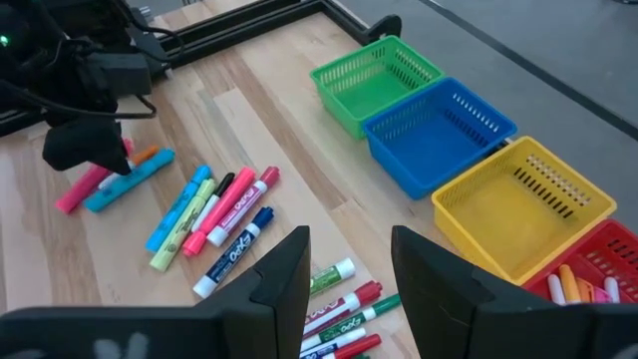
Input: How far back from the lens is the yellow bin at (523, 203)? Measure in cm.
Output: 38.5 cm
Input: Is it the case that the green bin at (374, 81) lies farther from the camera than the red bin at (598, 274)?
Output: yep
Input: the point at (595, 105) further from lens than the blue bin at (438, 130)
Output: yep
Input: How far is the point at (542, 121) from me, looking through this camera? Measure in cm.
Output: 157.5 cm
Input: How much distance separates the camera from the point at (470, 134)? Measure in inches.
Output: 17.1 in
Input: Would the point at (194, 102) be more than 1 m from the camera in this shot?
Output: nope
